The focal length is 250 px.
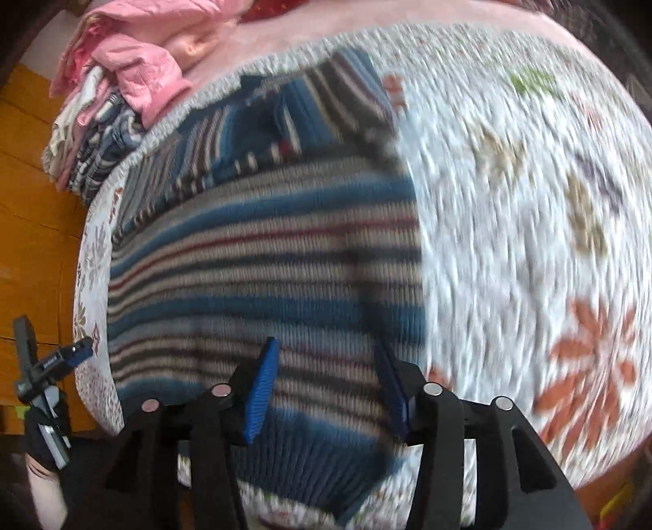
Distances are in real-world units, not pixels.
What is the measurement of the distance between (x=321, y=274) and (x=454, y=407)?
0.486 ft

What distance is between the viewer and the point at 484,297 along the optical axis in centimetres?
15.7

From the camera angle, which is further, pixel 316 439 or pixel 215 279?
pixel 215 279

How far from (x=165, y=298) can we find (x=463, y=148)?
1.173 feet

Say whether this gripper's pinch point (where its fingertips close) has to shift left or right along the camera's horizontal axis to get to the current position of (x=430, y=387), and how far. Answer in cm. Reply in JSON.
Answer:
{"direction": "right", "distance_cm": 3.5}

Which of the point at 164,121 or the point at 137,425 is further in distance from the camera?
the point at 164,121

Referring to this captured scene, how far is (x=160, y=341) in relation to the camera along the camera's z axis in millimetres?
249

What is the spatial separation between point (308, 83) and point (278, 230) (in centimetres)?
19.9

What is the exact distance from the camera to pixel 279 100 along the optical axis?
0.250 metres

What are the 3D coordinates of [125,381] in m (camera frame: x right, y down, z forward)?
(-0.307, 0.159, 0.268)

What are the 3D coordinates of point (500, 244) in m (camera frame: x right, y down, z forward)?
(0.134, -0.026, 0.160)

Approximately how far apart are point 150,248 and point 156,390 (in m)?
0.193

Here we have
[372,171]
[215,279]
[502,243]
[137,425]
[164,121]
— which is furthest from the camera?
[164,121]

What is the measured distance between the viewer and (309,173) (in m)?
0.221

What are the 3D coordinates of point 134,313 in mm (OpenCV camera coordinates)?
(-272, 50, 279)

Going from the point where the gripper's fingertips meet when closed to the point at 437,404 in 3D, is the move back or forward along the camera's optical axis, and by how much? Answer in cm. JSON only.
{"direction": "back", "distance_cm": 6.2}

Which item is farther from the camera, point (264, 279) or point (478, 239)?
point (264, 279)

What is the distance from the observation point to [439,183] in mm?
187

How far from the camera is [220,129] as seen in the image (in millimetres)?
272

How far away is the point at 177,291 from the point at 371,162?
24.5 cm

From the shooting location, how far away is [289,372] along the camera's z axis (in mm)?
193

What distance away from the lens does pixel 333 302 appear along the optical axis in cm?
19.1

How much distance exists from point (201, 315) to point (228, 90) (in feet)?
1.271

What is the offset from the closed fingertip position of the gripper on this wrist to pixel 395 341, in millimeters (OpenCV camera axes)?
(47, 8, 38)

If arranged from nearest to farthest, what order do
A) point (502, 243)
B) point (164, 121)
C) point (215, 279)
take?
point (502, 243), point (215, 279), point (164, 121)

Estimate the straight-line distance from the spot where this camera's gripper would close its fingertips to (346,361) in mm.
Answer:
58

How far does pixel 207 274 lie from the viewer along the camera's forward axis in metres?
0.240
